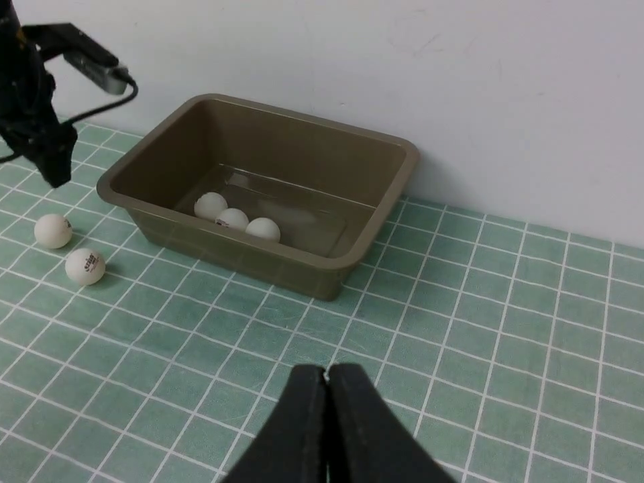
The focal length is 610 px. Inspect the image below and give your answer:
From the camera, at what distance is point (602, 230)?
70.9 centimetres

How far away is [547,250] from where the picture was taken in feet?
2.307

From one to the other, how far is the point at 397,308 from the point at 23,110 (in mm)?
401

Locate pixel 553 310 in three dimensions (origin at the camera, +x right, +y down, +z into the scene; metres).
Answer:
(0.240, 0.072, 0.639)

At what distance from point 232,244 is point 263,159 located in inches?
7.84

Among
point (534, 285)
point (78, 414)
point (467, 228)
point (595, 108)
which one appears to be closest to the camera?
point (78, 414)

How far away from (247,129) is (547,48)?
1.179ft

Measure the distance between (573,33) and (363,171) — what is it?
0.876 ft

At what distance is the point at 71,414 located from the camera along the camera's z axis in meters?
0.556

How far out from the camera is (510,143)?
2.223 ft

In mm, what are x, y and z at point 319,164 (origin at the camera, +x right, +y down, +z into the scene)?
(-3, -97, 760)

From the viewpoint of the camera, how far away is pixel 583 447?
0.527 meters

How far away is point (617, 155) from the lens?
64.1cm

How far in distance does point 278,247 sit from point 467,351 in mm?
212

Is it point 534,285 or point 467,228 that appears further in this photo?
point 467,228

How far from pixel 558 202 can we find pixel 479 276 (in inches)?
5.12

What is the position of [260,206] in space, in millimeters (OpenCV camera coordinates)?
(-78, -45, 767)

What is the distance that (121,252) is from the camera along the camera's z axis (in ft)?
2.320

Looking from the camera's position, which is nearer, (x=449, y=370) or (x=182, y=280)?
(x=449, y=370)

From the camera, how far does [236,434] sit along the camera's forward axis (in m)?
0.540

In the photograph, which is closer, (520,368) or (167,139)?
(520,368)

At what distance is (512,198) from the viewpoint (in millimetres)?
724

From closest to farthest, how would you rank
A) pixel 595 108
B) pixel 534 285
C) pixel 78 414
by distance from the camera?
pixel 78 414 < pixel 595 108 < pixel 534 285
